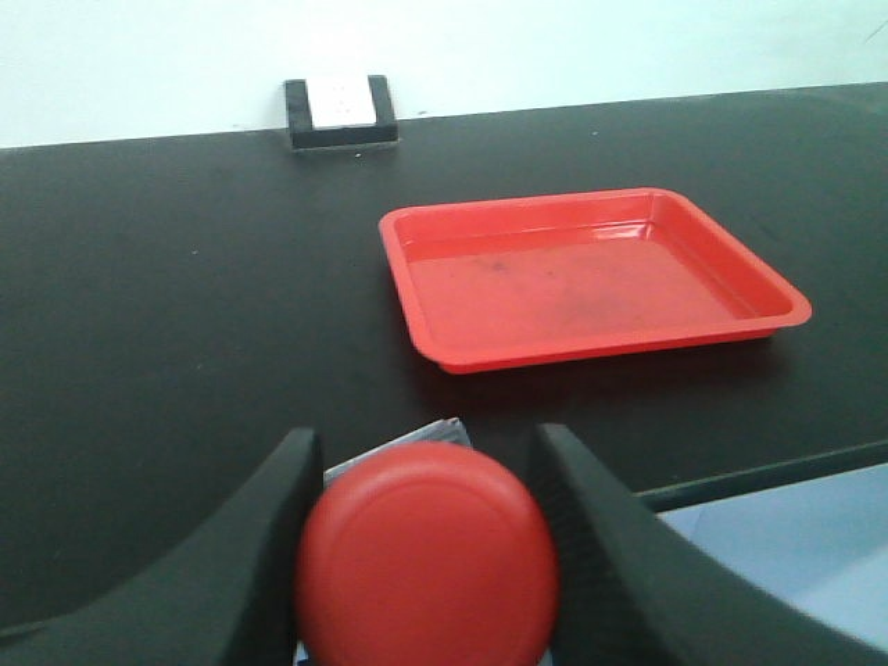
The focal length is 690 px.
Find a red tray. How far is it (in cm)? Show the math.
Position in the image: (509, 283)
Edge pixels: (399, 294), (752, 252)
Size in the image = √((752 − 399)² + (294 − 252)²) = 355 px
Real size ≈ 32.8 cm
Distance from the camera = focal length × real size ÷ size in the image = 690 × 32.8 ÷ 355 = 63.8 cm
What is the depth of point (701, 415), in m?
0.503
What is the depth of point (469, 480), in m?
0.103
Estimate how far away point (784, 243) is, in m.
0.720
